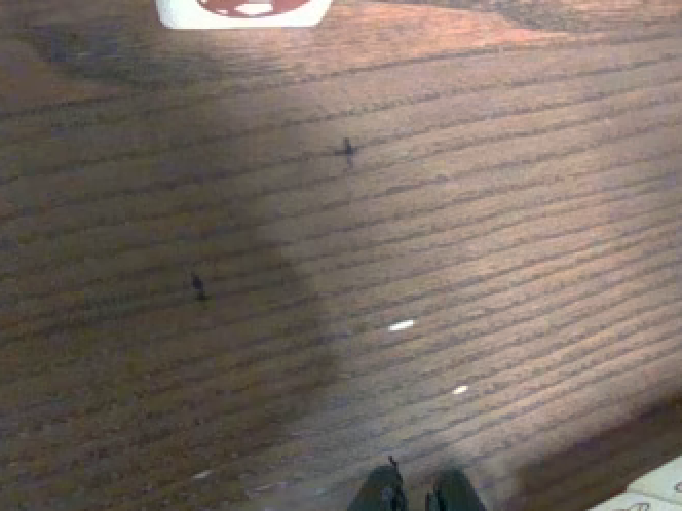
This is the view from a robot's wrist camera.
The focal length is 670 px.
> The point at (111, 497) — depth?
11.2 cm.
> Is the separation between the point at (637, 331) and the camera under 7.9 cm?
No.
> How far into the scene is the point at (442, 407), counting from the camera?
13.0 cm.
> Camera distance of the point at (385, 290)?
13.0 cm.
> In three-dimensional space, how far apart are the point at (111, 497) and the point at (637, 331)?
11.3 cm.
> What is the true 3D distance from the point at (442, 407) to the point at (415, 388)?
0.7 cm.
> distance camera the point at (672, 475)
13.6 cm.
> I want to know how far the point at (415, 388) is from the camera.
12.9 cm.
